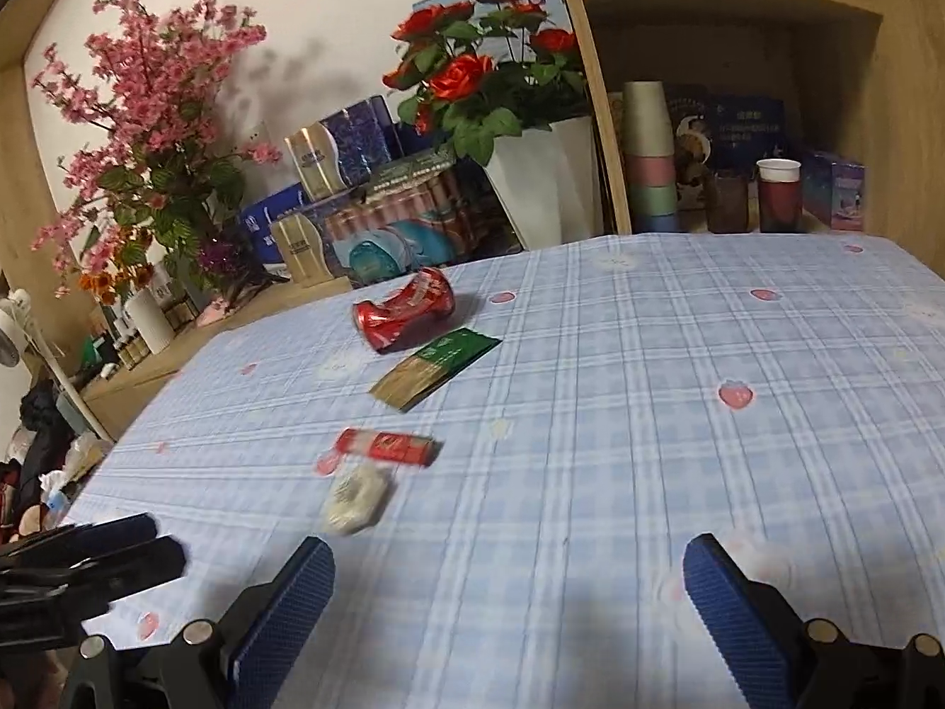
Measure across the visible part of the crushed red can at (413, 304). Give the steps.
Real size: about 9.8 cm
Opposite edges: (359, 333), (450, 285)
Size in pixels = sqrt((450 - 359)^2 + (333 - 285)^2) = 103 px
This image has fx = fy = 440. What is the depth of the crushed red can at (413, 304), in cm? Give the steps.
Depth = focal length * real size / size in pixels = 440 * 9.8 / 103 = 41.9 cm
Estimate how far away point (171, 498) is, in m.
0.333
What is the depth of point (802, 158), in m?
0.516
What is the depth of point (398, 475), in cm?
28.4
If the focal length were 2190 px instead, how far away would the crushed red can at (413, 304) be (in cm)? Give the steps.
Depth = focal length * real size / size in pixels = 2190 * 9.8 / 103 = 208.4 cm
